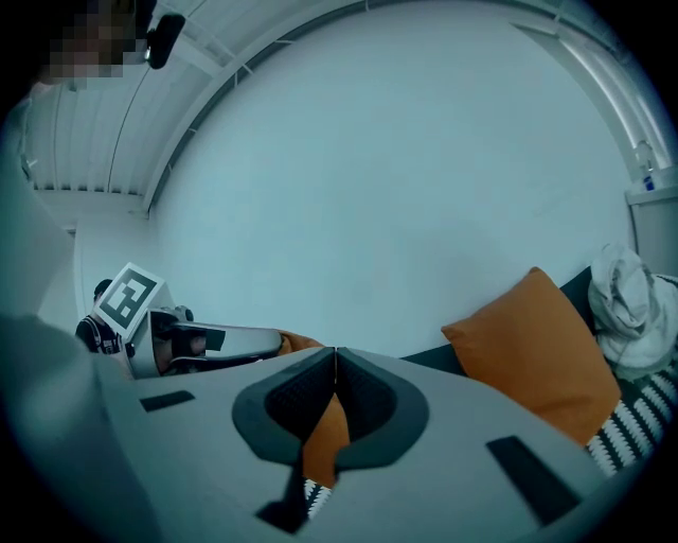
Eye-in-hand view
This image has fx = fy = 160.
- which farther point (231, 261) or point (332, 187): point (231, 261)
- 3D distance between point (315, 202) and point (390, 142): 0.342 m
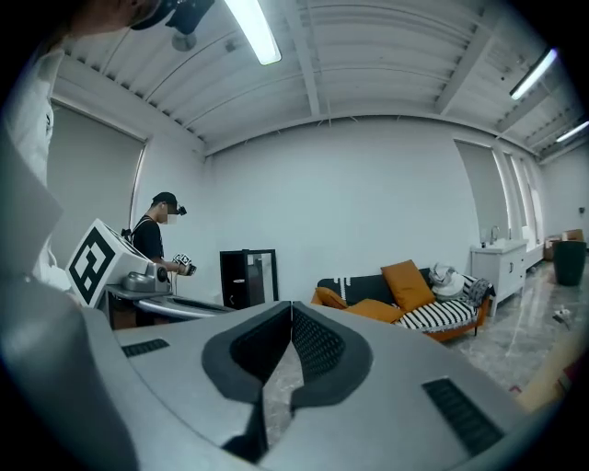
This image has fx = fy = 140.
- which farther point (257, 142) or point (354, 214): point (257, 142)
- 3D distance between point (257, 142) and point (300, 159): 0.833 m
